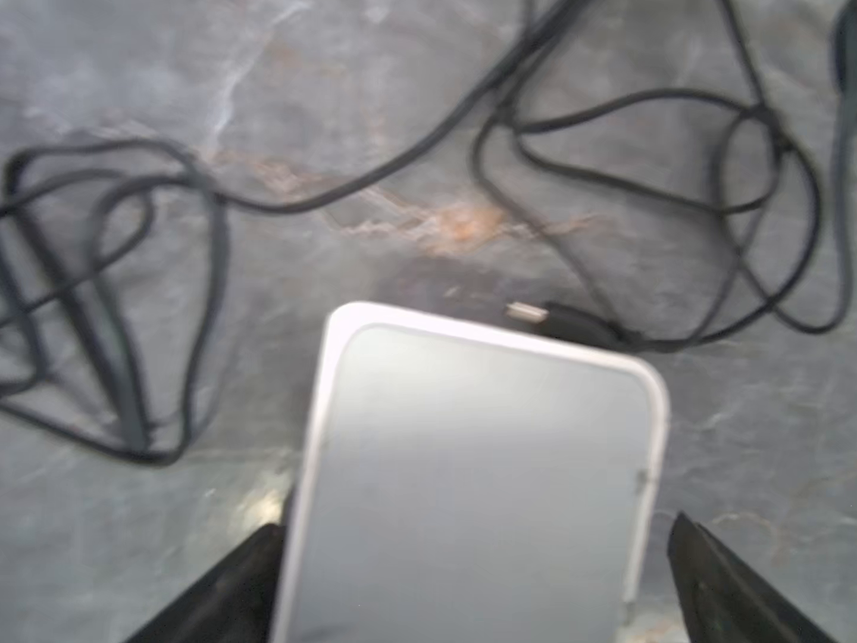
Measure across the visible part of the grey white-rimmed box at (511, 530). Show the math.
True span ≈ 7.4 cm
Endpoints: (294, 491), (645, 555)
Span in pixels = √((645 − 294)² + (555 − 491)²) = 357 px
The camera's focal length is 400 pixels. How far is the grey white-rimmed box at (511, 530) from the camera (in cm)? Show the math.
Distance = focal length × true span / span in pixels = 400 × 7.4 / 357 = 8.3 cm
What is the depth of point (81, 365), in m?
0.09
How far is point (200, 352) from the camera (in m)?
0.10
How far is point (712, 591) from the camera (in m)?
0.08
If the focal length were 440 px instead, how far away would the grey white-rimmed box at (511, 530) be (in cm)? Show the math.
Distance = focal length × true span / span in pixels = 440 × 7.4 / 357 = 9.1 cm
